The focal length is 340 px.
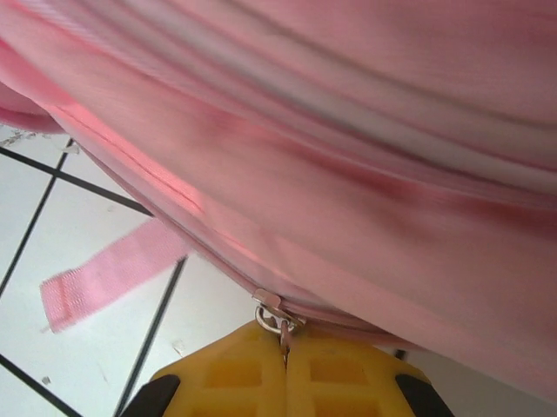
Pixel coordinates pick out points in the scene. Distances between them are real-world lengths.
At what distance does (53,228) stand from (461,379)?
205 millimetres

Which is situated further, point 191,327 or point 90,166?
point 90,166

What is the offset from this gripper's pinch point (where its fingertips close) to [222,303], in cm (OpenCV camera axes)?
(-2.6, 0.5, 5.5)

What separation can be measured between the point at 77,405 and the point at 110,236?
8.0cm

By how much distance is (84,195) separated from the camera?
18.5cm

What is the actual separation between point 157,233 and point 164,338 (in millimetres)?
49

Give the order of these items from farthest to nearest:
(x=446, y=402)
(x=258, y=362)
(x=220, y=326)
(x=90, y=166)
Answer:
(x=90, y=166) > (x=220, y=326) > (x=446, y=402) > (x=258, y=362)

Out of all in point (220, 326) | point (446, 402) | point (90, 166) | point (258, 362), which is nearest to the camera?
point (258, 362)

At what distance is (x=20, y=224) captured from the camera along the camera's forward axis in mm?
195

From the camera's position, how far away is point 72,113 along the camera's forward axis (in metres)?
0.108

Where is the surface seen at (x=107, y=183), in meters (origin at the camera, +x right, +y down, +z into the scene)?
(-0.091, -0.015, 0.182)

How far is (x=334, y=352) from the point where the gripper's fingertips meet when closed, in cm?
2.6

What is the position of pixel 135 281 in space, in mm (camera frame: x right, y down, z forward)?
(-68, 33, 164)

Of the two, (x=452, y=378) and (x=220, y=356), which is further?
(x=452, y=378)

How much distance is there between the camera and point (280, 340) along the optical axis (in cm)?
7.6

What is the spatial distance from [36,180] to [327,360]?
20.5 cm

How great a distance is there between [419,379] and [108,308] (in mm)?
151

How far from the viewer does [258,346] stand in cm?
7.4

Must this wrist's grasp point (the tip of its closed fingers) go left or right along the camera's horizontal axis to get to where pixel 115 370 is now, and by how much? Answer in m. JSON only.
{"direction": "left", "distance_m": 0.077}

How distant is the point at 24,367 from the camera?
17.2 centimetres

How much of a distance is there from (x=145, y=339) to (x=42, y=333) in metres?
0.063

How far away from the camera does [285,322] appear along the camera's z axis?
86mm

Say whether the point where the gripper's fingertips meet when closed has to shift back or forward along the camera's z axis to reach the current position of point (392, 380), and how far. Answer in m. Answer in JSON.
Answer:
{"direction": "back", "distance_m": 0.033}

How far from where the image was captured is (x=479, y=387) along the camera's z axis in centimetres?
11.5

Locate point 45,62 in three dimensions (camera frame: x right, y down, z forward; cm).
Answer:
(-7.2, -4.6, 10.5)

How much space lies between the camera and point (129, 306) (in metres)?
0.162
